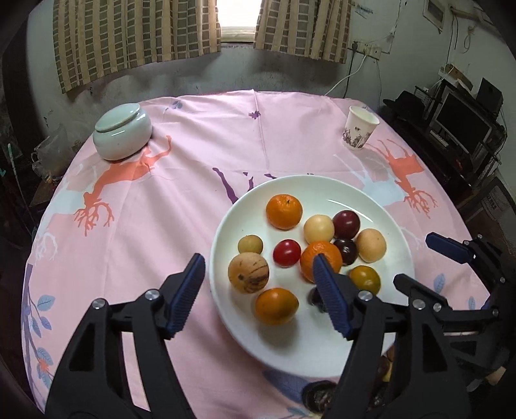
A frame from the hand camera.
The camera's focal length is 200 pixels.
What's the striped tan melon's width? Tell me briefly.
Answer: The striped tan melon is approximately 4.0 centimetres in width.
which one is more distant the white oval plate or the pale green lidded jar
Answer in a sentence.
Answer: Measured from the camera, the farther of the white oval plate and the pale green lidded jar is the pale green lidded jar.
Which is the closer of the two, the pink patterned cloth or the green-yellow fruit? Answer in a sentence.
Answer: From the camera's viewpoint, the closer of the pink patterned cloth and the green-yellow fruit is the green-yellow fruit.
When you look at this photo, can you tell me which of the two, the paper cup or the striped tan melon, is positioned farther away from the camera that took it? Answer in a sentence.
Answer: Depth comparison of the paper cup and the striped tan melon: the farther is the paper cup.
